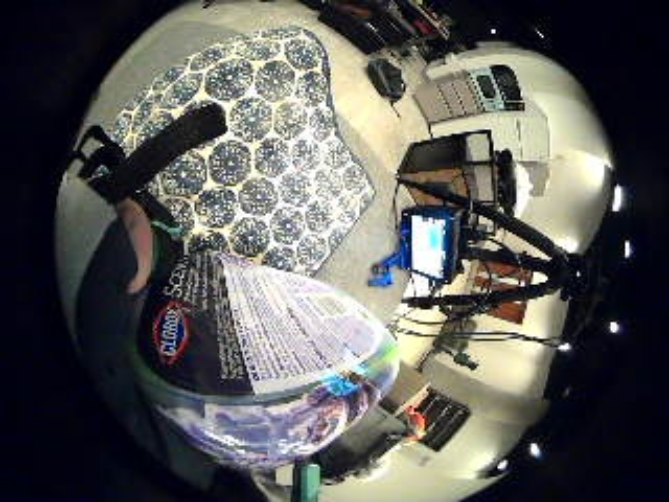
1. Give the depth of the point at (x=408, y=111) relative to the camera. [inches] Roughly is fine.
44 inches
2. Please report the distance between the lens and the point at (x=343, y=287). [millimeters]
228 millimeters
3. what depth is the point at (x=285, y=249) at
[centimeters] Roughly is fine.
16 centimeters
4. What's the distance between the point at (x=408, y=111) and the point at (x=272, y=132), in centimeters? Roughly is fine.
164 centimeters
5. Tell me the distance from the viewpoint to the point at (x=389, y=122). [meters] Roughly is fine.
0.99 meters
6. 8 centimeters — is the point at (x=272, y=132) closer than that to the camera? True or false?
false
